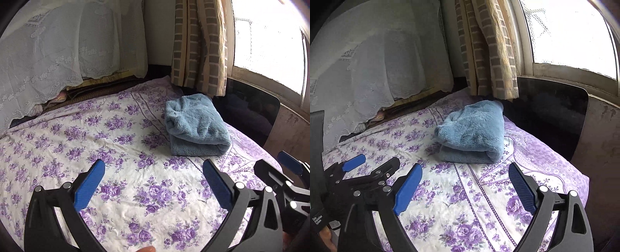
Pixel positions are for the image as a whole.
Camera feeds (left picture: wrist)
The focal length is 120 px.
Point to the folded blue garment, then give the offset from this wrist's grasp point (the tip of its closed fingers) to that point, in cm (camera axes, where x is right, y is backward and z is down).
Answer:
(196, 124), offset (10.7, -15.8, -4.1)

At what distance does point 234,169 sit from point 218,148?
0.244 feet

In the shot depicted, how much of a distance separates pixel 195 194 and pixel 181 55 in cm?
50.9

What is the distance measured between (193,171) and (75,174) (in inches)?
10.96

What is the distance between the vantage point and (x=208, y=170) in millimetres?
96

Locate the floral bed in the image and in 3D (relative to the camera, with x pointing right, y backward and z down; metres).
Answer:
(124, 194), at (-0.056, -0.197, 0.129)

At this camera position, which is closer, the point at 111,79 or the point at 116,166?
the point at 116,166

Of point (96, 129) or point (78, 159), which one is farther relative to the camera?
point (96, 129)

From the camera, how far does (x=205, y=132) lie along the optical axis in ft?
0.88

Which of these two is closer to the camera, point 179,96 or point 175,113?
point 175,113

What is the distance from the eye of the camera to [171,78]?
59.7cm

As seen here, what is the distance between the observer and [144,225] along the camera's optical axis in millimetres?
148

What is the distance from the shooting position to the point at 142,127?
39.9 cm

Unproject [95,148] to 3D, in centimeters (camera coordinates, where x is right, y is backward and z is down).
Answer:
(-16.3, -30.0, 5.9)

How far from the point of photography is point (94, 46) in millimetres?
469

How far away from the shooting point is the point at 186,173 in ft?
0.80

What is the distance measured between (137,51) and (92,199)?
809 mm

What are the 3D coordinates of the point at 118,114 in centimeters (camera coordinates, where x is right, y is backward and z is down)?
(-13.2, -44.0, -4.3)

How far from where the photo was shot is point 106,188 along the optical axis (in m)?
0.20
